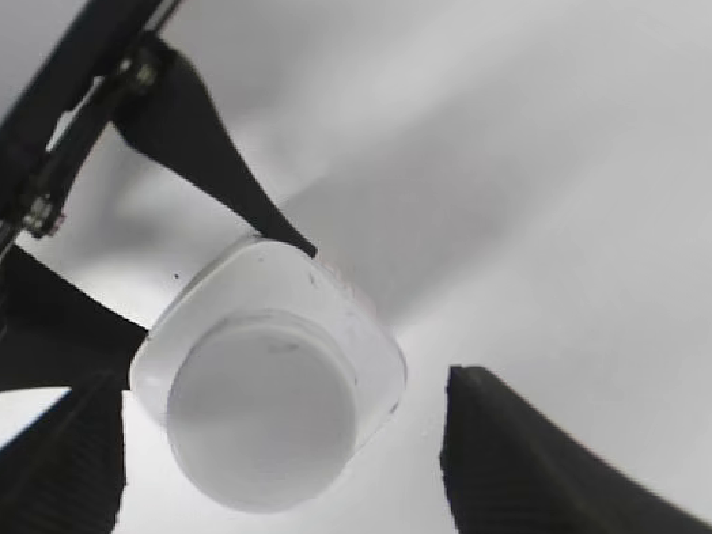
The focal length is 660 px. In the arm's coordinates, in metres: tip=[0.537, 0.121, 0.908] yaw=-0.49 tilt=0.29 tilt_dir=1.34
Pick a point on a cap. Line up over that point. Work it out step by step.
Cap: pixel (258, 411)
Going straight down, the gripper lands at: (290, 392)
Gap right in the picture ≈ -0.007 m
Gap up in the picture ≈ -0.005 m
Picture right, in the arm's axes = (cos(yaw), sin(yaw)) = (cos(-0.49), sin(-0.49)) = (0.882, -0.471)
Picture up, in the arm's axes = (-sin(yaw), cos(yaw)) = (0.471, 0.882)
Move = gap right · picture right + gap up · picture up = -0.007 · (0.882, -0.471) + (-0.005) · (0.471, 0.882) = (-0.009, -0.001) m
Goal = tip + move = (0.537, 0.121) + (-0.009, -0.001) = (0.528, 0.120) m
Length of the move = √((-0.009)² + (-0.001)²) = 0.009 m
Already lined up (within 0.02 m)? 0.009 < 0.02, so yes
